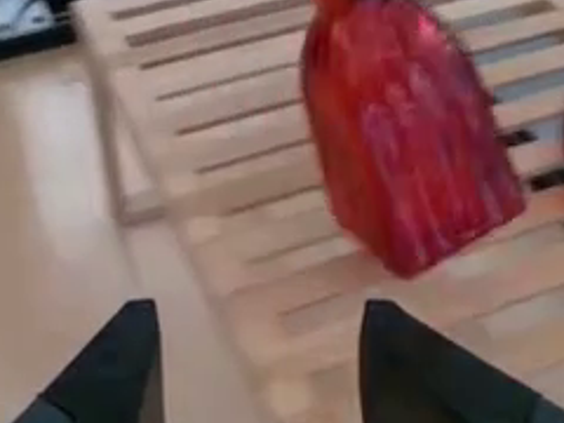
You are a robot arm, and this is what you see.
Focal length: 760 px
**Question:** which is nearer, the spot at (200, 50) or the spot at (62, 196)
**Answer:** spot at (200, 50)

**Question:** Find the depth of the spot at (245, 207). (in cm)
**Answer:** 31.6

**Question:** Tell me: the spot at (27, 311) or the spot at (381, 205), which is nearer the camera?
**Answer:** spot at (381, 205)

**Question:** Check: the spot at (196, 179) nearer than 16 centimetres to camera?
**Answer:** No.

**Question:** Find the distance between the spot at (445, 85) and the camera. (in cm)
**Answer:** 26.0

